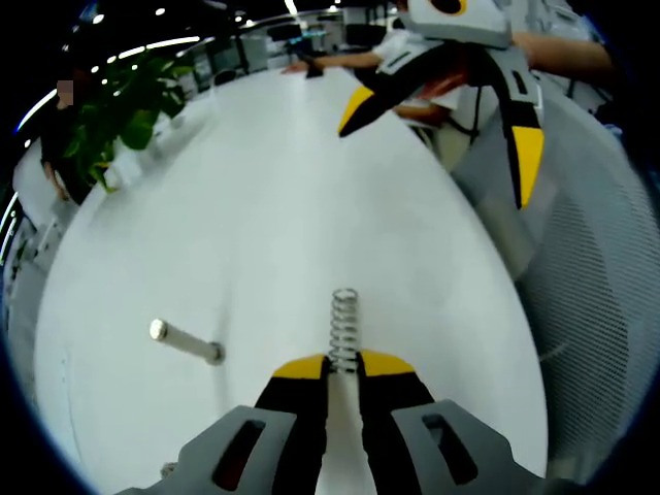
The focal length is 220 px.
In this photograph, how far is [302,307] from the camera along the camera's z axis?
0.459 feet

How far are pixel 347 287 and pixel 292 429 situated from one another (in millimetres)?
104

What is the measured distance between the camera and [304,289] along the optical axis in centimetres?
14.8

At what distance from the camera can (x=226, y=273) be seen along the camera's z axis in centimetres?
16.0

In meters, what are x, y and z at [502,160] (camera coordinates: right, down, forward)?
(0.159, -0.088, 0.150)

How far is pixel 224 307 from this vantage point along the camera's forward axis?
0.470 feet

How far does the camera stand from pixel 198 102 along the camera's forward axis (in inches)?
29.93

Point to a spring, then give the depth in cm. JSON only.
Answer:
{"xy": [343, 322], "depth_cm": 12.9}

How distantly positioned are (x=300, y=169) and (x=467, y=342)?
227 mm

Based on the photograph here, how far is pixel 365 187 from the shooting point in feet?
0.666

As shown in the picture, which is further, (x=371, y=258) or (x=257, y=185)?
(x=257, y=185)

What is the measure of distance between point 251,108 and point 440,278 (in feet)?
1.813

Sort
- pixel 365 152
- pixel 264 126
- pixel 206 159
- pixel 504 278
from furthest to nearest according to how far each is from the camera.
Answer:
pixel 264 126 > pixel 206 159 > pixel 365 152 > pixel 504 278

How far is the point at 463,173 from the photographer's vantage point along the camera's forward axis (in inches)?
7.82

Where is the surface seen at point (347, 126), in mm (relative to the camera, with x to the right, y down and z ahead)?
(9, -104, 158)

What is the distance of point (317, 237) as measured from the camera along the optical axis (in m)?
0.172

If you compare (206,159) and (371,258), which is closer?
(371,258)

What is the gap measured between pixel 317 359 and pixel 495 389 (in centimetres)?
11.8

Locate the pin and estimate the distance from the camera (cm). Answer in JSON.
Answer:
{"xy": [185, 341], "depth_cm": 9.1}
